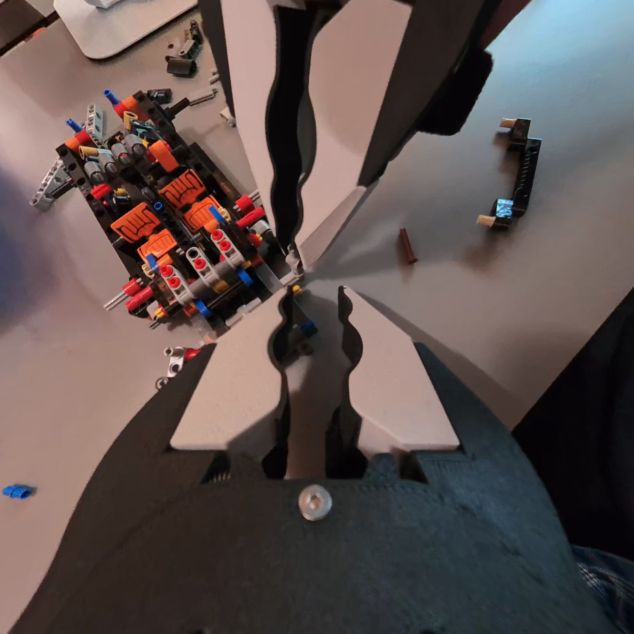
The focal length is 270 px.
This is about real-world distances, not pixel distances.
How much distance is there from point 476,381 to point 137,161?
0.751 feet

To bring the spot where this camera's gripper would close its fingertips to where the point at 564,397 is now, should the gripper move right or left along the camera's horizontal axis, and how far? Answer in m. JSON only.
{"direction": "right", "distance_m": 0.124}

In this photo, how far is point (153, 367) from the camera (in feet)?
0.544

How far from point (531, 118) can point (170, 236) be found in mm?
245

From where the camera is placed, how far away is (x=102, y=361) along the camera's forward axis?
0.563ft

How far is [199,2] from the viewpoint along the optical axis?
0.284ft

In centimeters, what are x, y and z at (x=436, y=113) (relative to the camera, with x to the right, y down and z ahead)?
(3.9, -6.6, 8.7)

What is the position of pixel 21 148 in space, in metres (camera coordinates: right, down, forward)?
(-0.271, -0.155, 0.245)

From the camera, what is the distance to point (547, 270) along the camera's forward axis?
149mm

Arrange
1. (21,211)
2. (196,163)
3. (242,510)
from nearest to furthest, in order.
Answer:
(242,510), (196,163), (21,211)

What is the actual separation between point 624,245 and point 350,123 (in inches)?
6.88

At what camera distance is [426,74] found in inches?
2.46

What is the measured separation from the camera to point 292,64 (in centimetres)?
8.5

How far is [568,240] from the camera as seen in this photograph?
15.2 centimetres

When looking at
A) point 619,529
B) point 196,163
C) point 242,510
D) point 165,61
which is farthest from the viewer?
point 165,61

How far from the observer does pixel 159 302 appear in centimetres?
14.3

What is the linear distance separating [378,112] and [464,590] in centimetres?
10.3

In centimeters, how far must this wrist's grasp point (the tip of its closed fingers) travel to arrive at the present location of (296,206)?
4.5

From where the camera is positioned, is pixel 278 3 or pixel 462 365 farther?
pixel 462 365

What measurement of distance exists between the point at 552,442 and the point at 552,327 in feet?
0.189

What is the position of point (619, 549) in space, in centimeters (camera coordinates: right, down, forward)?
(13.3, 10.2, 11.7)

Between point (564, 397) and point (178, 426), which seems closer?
point (178, 426)

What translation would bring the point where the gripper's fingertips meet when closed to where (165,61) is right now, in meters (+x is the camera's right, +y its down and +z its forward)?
(-0.143, -0.226, 0.100)

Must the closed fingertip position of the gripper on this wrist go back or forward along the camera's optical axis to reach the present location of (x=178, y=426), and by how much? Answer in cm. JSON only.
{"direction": "back", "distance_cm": 8.5}

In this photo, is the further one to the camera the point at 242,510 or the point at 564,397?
the point at 564,397

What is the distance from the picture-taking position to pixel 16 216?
22.1 cm

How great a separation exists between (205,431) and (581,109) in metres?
0.282
